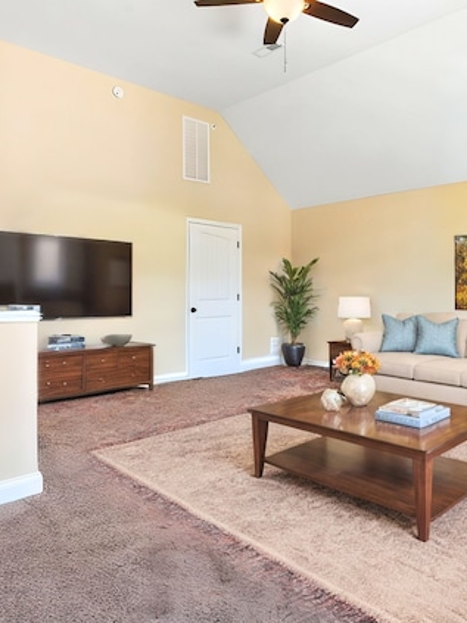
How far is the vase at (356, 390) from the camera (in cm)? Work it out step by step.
Edges: (340, 388), (376, 388)
True size ≈ 22.8 cm
Size in pixels = 376 - 340 = 36 px
Focal length ≈ 460 px
Depth = focal length * true size / size in pixels = 460 * 22.8 / 36 = 291.3 cm
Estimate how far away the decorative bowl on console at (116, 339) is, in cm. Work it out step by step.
Edges: (101, 339), (131, 339)
True size ≈ 34.6 cm
Size in pixels = 131 - 101 = 30 px
Depth = focal length * true size / size in pixels = 460 * 34.6 / 30 = 530.5 cm
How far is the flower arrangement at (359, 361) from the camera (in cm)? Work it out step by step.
Edges: (333, 363), (379, 361)
True size ≈ 29.5 cm
Size in pixels = sqrt((379 - 333)^2 + (363 - 361)^2) = 46 px
Depth = focal length * true size / size in pixels = 460 * 29.5 / 46 = 295.0 cm
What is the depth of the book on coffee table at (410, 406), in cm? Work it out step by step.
Edges: (382, 405), (441, 411)
True size ≈ 34.5 cm
Size in pixels = sqrt((441 - 382)^2 + (411 - 405)^2) = 59 px
Depth = focal length * true size / size in pixels = 460 * 34.5 / 59 = 269.0 cm
